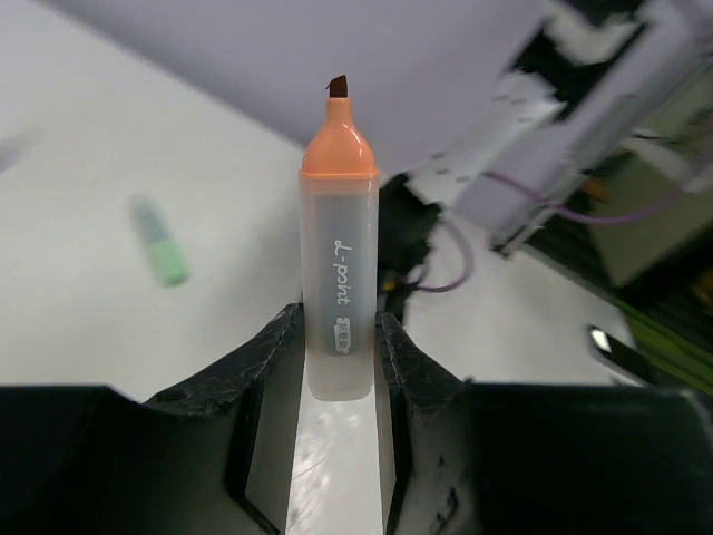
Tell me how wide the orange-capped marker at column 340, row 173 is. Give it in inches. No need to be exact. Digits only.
1
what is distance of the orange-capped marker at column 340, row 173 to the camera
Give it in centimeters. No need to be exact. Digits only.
12
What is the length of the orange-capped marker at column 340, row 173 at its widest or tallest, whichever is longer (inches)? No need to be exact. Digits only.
4
